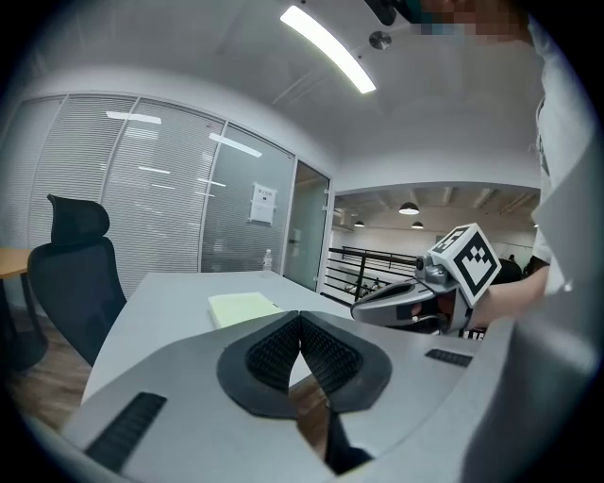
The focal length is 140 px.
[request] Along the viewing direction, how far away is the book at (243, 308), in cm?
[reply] 48.2 centimeters.
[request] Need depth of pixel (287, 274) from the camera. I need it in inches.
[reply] 93.2 inches.
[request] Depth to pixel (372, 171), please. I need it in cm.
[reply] 225.5 centimeters.
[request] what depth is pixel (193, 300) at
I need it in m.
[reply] 0.537 meters.
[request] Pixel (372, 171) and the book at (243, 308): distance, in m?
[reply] 2.786 meters.
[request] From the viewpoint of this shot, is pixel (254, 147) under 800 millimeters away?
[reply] Nope.
